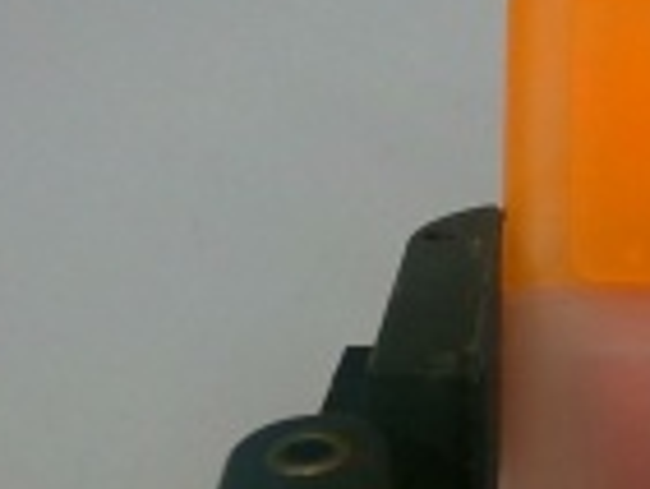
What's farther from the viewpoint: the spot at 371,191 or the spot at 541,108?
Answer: The spot at 371,191
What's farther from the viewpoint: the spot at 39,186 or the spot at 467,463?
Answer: The spot at 39,186
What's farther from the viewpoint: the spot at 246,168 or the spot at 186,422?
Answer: The spot at 246,168
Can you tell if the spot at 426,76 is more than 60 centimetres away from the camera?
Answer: No
